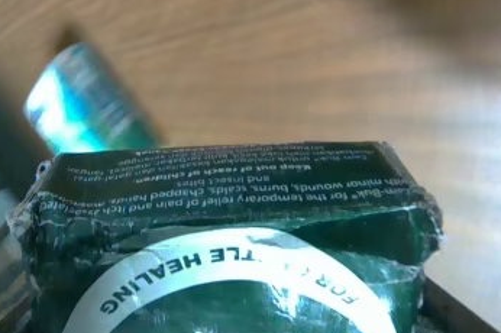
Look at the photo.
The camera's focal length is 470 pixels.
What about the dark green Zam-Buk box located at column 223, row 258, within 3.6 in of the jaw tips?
yes

